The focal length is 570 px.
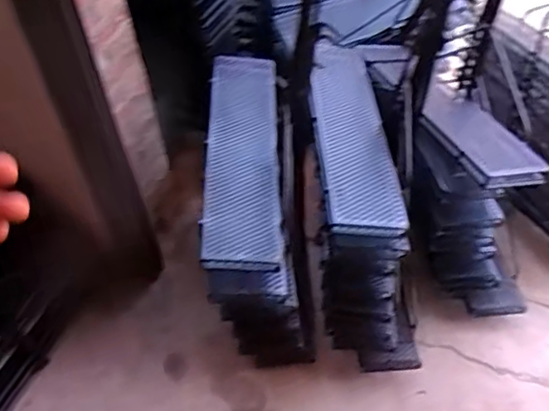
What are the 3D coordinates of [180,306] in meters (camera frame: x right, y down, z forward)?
(-0.244, 0.261, 1.473)

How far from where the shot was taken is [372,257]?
1.149 meters

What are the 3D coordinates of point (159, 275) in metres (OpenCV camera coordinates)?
(-0.326, 0.199, 1.614)

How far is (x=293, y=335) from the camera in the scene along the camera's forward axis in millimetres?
1219

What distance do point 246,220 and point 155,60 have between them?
2.323ft

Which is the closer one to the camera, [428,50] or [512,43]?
[428,50]

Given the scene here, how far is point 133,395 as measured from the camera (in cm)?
137.0

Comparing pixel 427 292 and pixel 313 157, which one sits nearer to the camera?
pixel 313 157

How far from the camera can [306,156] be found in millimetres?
1344

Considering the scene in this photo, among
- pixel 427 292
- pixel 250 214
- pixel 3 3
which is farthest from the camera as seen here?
pixel 427 292

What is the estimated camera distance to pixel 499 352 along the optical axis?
141.4cm

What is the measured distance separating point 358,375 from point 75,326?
27.76 inches

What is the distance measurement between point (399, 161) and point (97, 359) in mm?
873

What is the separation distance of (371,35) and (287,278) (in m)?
0.819

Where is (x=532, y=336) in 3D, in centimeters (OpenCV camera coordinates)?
(64.3, 32.5, 141.4)

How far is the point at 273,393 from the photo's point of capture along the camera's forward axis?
135.9 centimetres

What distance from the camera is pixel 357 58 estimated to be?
4.970ft

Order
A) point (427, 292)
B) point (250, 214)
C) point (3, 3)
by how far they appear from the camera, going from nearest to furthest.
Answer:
point (250, 214), point (3, 3), point (427, 292)

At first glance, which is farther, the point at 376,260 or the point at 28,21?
the point at 28,21

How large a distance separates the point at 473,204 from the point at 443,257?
0.173m

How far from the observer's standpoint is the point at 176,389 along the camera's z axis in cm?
138.2

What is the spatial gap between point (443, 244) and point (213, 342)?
0.609 metres

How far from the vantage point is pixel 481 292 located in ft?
4.712
